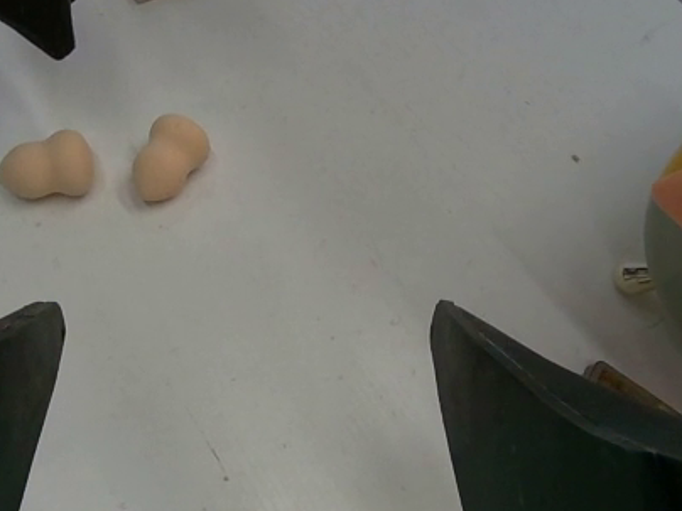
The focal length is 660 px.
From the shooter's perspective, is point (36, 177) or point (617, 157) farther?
point (617, 157)

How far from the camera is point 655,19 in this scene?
58.5 cm

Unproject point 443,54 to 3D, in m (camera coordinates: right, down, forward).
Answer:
(0.077, -0.154, 0.515)

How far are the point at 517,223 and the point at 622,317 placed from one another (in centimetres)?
8.6

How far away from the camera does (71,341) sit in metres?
0.350

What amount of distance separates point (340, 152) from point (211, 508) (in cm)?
24.0

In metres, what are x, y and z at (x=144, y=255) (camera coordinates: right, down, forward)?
(-0.117, 0.000, 0.383)

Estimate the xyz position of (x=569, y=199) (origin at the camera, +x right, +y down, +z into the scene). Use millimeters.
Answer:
(156, -38, 469)

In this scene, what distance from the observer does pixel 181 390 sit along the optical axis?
35.0 centimetres

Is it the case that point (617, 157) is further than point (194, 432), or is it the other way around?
point (617, 157)

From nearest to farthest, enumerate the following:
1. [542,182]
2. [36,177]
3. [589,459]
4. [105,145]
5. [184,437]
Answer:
[589,459] → [184,437] → [36,177] → [105,145] → [542,182]

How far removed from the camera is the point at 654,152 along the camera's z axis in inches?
19.98

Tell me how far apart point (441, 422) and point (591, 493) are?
0.300 meters

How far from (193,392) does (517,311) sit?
202mm

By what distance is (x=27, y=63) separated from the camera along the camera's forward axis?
43.3cm

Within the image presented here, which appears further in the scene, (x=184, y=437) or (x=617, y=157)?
(x=617, y=157)

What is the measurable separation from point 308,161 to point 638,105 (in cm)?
27.0

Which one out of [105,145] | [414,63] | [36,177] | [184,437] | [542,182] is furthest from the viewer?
[414,63]

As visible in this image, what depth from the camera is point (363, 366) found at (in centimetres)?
38.0

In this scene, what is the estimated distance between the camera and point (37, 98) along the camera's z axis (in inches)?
16.55

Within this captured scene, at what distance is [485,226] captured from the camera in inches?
17.47

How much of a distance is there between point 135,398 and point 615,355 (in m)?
0.284

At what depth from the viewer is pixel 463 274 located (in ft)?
1.387
